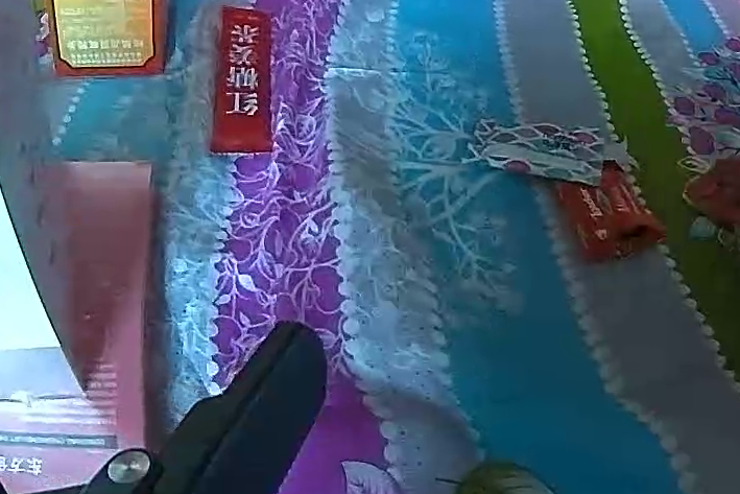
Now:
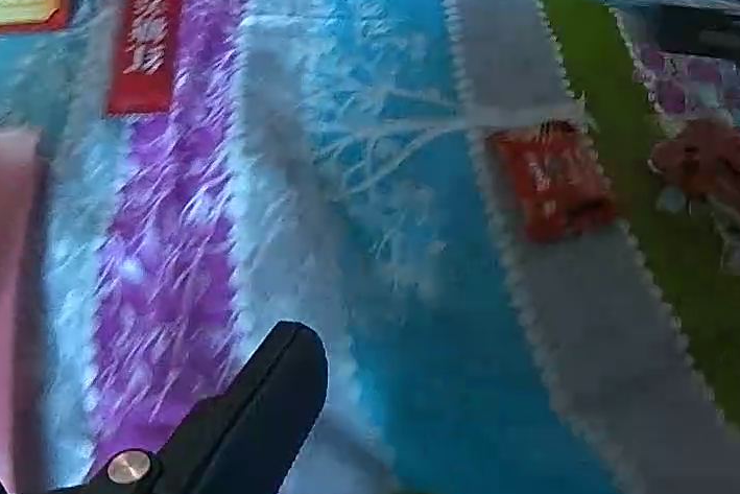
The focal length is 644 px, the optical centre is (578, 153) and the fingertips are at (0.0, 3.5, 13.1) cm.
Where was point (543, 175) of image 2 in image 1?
[595, 206]
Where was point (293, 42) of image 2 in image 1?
[374, 91]
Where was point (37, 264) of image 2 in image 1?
[159, 277]
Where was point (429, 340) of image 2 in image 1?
[506, 340]
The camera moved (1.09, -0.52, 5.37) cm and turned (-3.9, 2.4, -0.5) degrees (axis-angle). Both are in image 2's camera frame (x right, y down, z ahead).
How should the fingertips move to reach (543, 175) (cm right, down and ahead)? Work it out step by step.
Match in image 1: (595, 206)
Lens distortion: small
With the camera's turn undone = (595, 206) rotated by (3.9, -2.4, 0.5) degrees = (568, 162)
Shift in x = 568 - 543 = 25 px
Pixels from centre = 568 - 578 = -10 px
Depth = (focal length · move right - pixels from centre · move ahead) / shift = (644 · 1.09 - (-10) · 5.37) / 25 = (701.96 - (-53.7)) / 25 = 755.66 / 25 = 30.2 cm
Right of the camera = (x - centre x) · depth / focal length = (543 - 578) · 30.2 / 644 = -1.6 cm
Down from the camera = (y - centre y) · depth / focal length = (175 - 153) · 30.2 / 644 = 1.0 cm
From the fingertips = (right, down, depth) - fingertips = (-1.6, 1.0, 30.2) - (0.0, 3.5, 13.1) = (-1.6, -2.5, 17.1) cm
Would closing now pinch that exact spot? no
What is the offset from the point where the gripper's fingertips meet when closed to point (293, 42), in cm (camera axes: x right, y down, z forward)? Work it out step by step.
Match in image 1: (374, 91)
Lens distortion: too large to triangulate
Depth by eye ≈ 30.4 cm
Right of the camera ≈ -14.6 cm
Down from the camera ≈ -5.7 cm
From the fingertips = (right, down, depth) - fingertips = (-14.6, -5.7, 30.4) - (0.0, 3.5, 13.1) = (-14.6, -9.2, 17.3) cm
Would closing now pinch that exact spot? no
